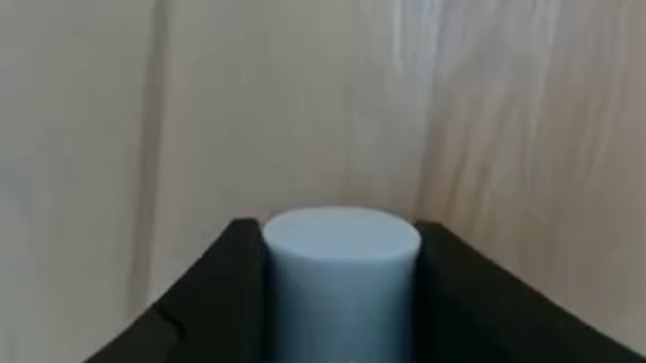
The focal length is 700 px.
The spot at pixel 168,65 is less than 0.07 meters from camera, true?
nope
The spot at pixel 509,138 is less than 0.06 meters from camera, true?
nope
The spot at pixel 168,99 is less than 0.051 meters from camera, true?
nope
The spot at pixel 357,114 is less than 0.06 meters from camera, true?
nope
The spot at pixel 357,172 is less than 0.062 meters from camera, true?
nope
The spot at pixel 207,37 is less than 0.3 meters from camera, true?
yep
